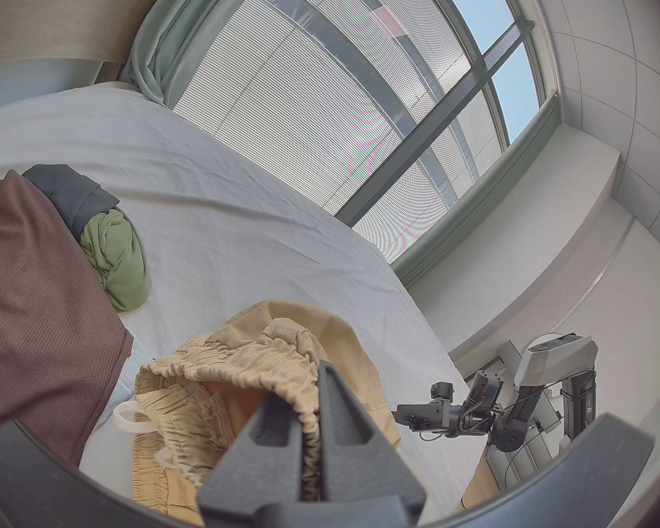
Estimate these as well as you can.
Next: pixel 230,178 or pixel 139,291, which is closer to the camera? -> Pixel 230,178 and pixel 139,291 differ in depth, and the closer of them is pixel 139,291.
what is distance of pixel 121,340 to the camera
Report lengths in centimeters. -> Pixel 121,340 has a depth from the camera of 14.7 cm.
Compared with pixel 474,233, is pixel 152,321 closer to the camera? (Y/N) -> Y
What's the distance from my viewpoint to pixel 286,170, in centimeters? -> Looking through the camera, pixel 286,170 is about 121.3 cm away.
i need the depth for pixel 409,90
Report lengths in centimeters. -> The estimated depth of pixel 409,90 from the camera is 110.2 cm.
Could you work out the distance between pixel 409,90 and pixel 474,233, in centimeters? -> Pixel 474,233 lies at a distance from pixel 409,90 of about 147.0 cm.
